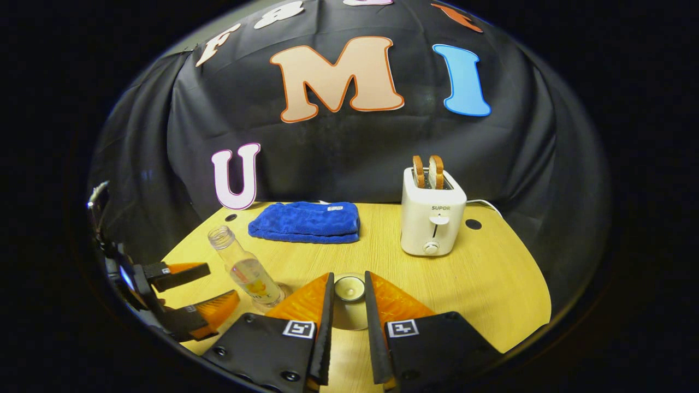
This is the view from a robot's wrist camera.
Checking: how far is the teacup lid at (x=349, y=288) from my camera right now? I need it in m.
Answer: 0.129 m
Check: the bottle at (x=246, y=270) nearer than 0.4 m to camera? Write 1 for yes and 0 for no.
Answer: 1
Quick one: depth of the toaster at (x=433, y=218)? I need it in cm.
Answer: 29.9 cm
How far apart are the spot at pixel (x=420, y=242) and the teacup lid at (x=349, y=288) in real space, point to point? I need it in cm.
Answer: 25.9 cm
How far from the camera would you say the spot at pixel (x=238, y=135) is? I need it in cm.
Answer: 57.3 cm
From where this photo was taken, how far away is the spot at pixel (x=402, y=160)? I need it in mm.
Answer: 524 mm
